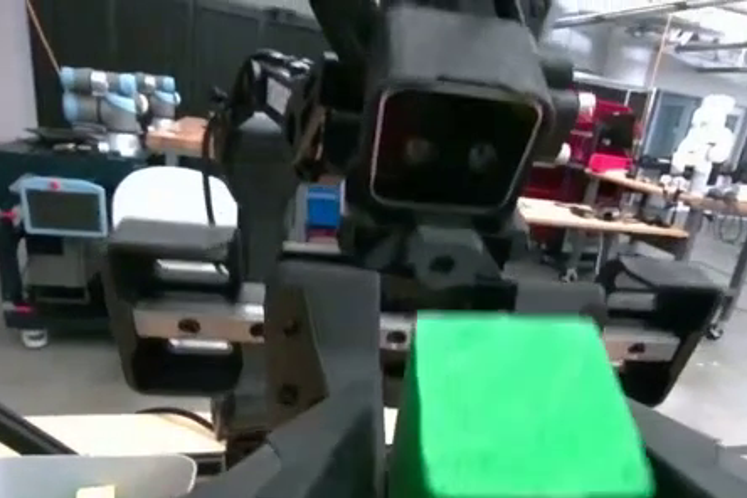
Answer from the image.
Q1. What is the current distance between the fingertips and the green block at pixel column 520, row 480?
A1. Roughly 4.4 centimeters

